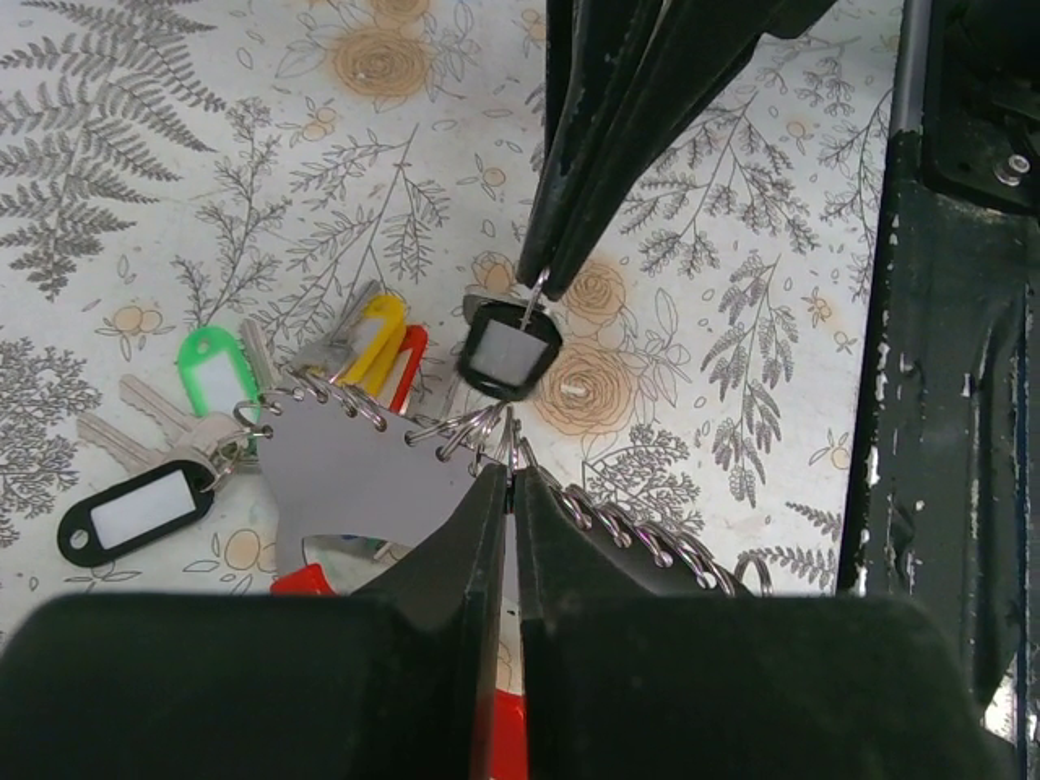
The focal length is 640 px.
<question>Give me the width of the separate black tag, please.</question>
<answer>About 20 mm, judging by the image.</answer>
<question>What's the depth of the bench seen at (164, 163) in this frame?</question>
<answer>It's about 246 mm away.</answer>
